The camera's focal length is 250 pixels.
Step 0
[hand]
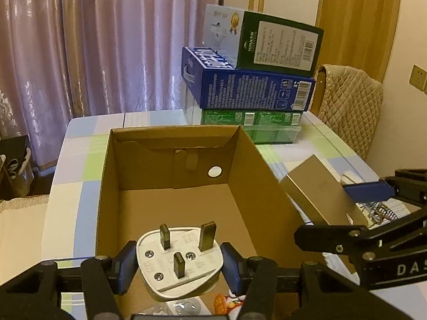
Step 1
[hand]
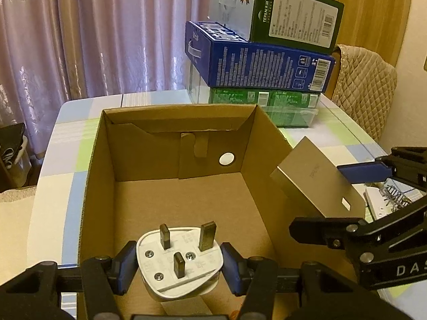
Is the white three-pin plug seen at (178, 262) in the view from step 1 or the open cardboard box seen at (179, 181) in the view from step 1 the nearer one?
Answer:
white three-pin plug
